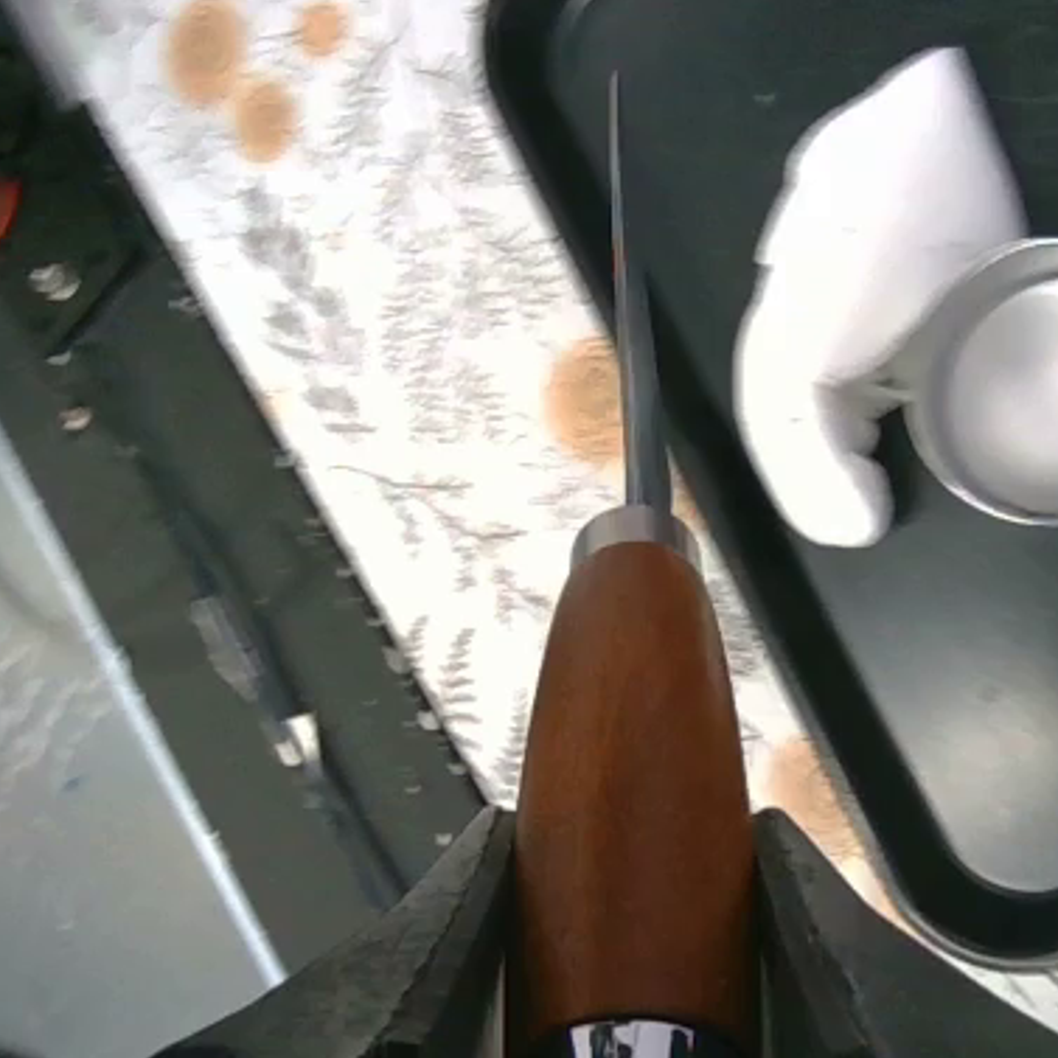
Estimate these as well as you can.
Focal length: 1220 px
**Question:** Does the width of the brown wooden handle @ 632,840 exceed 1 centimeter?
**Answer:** yes

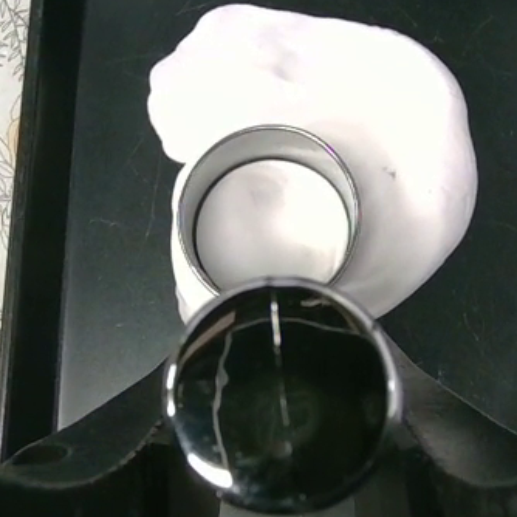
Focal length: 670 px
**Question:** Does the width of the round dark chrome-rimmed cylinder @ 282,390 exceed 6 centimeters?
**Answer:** no

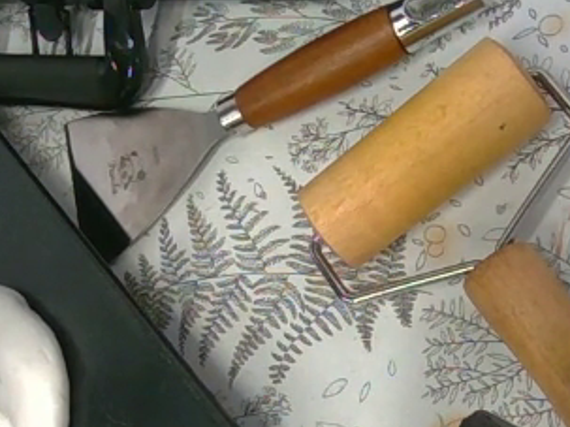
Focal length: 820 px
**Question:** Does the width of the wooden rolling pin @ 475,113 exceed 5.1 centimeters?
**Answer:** no

